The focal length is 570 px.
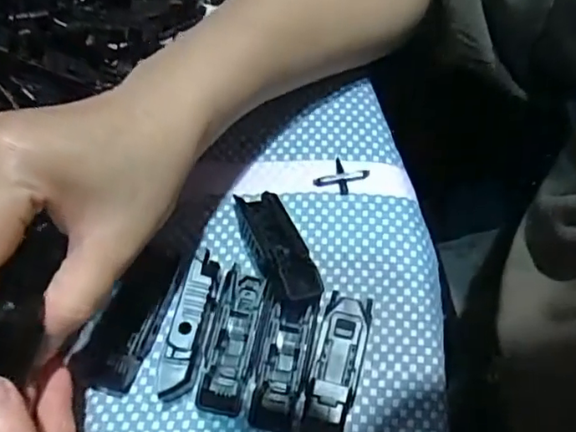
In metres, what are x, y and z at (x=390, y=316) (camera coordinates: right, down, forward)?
(0.048, 0.047, 0.267)

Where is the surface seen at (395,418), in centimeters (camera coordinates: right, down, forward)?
(4.7, 8.8, 24.9)

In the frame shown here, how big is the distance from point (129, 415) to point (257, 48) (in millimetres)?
172

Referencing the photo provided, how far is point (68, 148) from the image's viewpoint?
0.194m

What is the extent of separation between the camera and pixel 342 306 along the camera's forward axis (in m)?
0.259

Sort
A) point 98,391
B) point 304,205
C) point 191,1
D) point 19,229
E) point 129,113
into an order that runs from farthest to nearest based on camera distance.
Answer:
point 191,1
point 304,205
point 98,391
point 129,113
point 19,229

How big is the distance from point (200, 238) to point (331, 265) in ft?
0.222

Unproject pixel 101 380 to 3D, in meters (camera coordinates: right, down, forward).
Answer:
(-0.084, 0.075, 0.261)

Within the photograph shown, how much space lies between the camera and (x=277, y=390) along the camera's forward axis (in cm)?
25.3

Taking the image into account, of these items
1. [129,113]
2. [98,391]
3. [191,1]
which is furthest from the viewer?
[191,1]

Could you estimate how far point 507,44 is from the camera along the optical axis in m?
0.289

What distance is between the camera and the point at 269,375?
25.5 cm

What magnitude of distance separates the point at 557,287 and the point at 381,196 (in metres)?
0.105

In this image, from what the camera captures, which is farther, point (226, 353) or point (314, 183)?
point (314, 183)

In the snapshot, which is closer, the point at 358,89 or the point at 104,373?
the point at 104,373

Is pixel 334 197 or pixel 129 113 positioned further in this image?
pixel 334 197

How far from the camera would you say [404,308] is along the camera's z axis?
269 mm

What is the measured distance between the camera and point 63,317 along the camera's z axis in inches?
8.27

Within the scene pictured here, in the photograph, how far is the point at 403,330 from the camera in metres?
0.264

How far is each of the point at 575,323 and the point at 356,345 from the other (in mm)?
118

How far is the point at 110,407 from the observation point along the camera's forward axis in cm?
25.8

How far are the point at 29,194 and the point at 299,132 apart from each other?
0.157 meters
